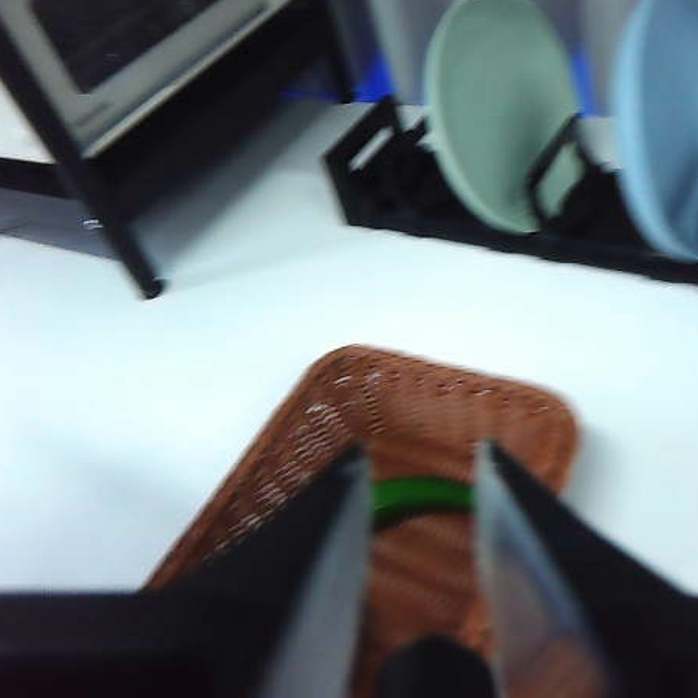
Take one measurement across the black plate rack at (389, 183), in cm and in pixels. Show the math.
Actual span ~ 13.1 cm
Edges: (565, 262), (575, 117)
Span in the image = sqrt((575 - 565)**2 + (262 - 117)**2) = 145 px
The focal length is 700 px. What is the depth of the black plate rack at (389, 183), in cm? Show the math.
Distance = focal length * actual span / span in the image = 700 * 13.1 / 145 = 63.2 cm
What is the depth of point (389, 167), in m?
0.67
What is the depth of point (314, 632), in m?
0.09
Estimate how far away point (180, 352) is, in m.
0.63
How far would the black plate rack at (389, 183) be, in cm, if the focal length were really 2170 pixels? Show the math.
Distance = focal length * actual span / span in the image = 2170 * 13.1 / 145 = 196.0 cm
